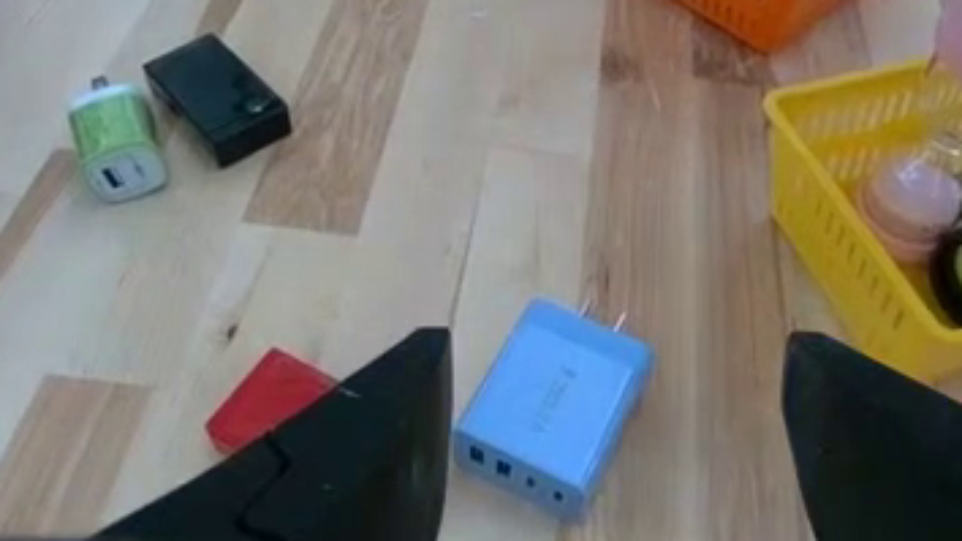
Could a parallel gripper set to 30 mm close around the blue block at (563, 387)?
nope
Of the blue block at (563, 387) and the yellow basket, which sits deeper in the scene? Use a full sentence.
Comparing the yellow basket and the blue block at (563, 387), the more distant object is the yellow basket.
